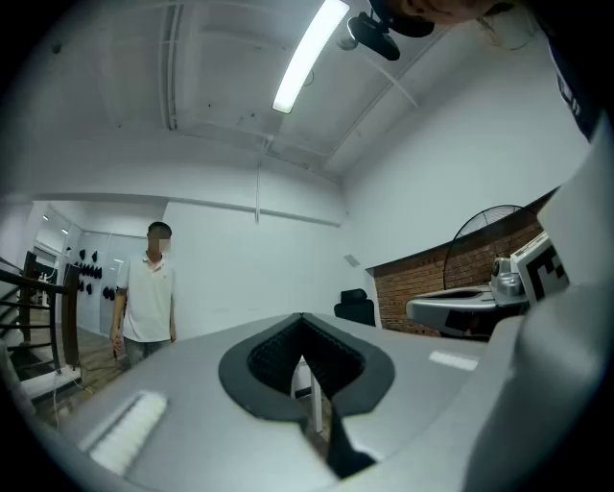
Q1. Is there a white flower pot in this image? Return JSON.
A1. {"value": false}

